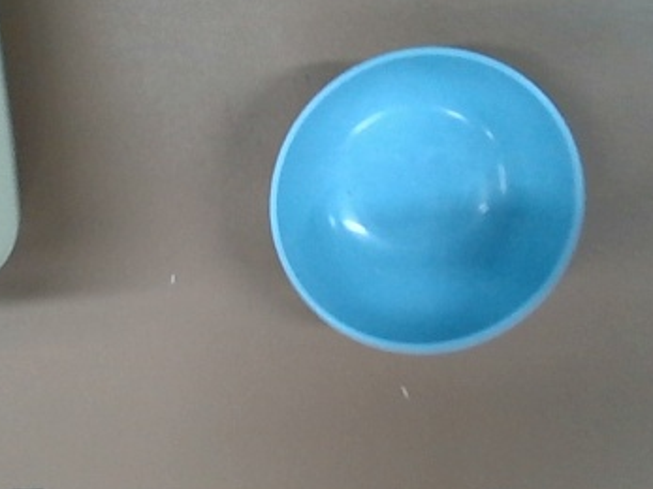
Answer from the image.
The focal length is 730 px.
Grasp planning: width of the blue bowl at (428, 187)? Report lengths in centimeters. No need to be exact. The physical width of the blue bowl at (428, 187) comes out to 14 centimeters.
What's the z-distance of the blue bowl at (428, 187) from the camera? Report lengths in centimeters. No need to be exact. In camera coordinates, the blue bowl at (428, 187) has a depth of 35 centimeters.
